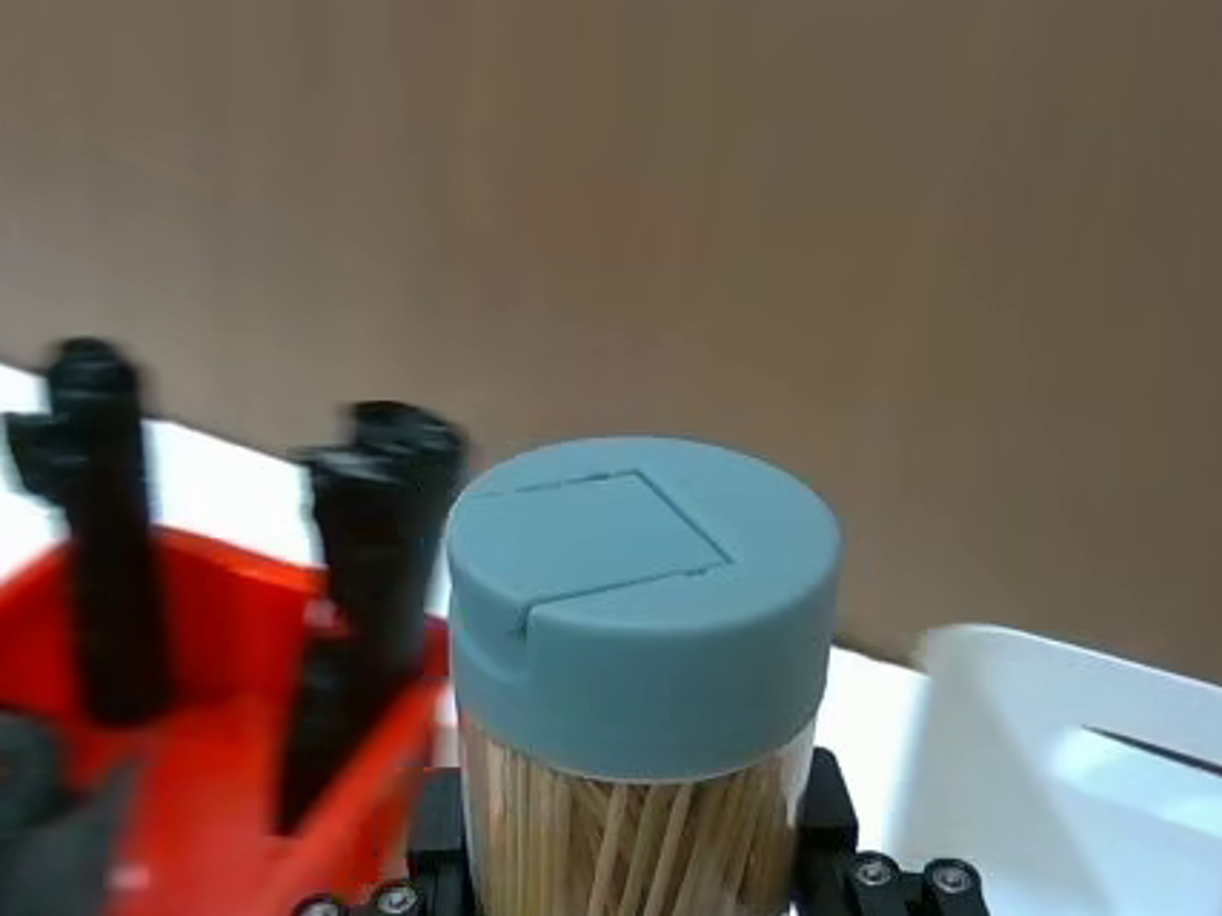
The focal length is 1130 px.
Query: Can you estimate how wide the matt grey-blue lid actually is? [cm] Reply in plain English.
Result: Measured across, the matt grey-blue lid comes to 4.1 centimeters.
